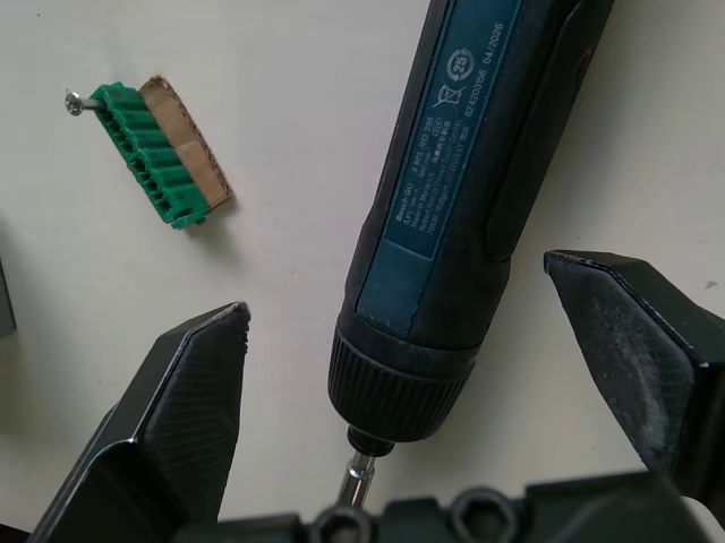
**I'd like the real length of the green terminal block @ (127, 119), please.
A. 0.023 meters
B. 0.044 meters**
B

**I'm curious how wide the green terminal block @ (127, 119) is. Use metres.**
0.014 meters.

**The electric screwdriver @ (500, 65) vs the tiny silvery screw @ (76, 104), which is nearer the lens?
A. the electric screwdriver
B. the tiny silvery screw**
A

